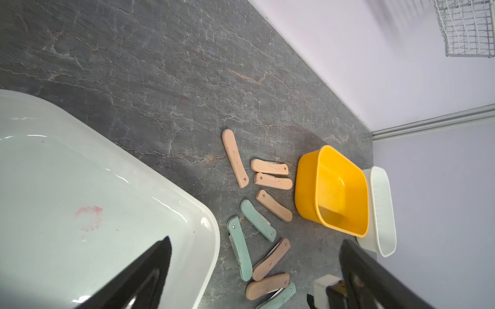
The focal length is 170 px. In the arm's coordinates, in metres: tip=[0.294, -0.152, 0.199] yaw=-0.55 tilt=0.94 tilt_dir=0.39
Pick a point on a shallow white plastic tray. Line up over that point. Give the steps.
Shallow white plastic tray: at (107, 173)
Going straight down, the gripper lands at: (164, 219)
Gap right in the image ≈ -0.069 m
Gap up in the image ≈ 0.053 m
Image right, in the arm's axes = (cos(yaw), sin(yaw)) = (cos(-0.55), sin(-0.55)) = (0.853, -0.523)
Image up, in the arm's axes = (-sin(yaw), cos(yaw)) = (0.523, 0.853)
Move = gap right × image right + gap up × image up = -0.069 × (0.853, -0.523) + 0.053 × (0.523, 0.853) = (-0.031, 0.081) m
New position = tip + move = (0.294, -0.152) + (-0.031, 0.081) = (0.263, -0.071) m
Length of the move = √((-0.031)² + 0.081²) = 0.087 m
Lined up before the move (within 0.02 m)? 0.087 ≥ 0.02, so no
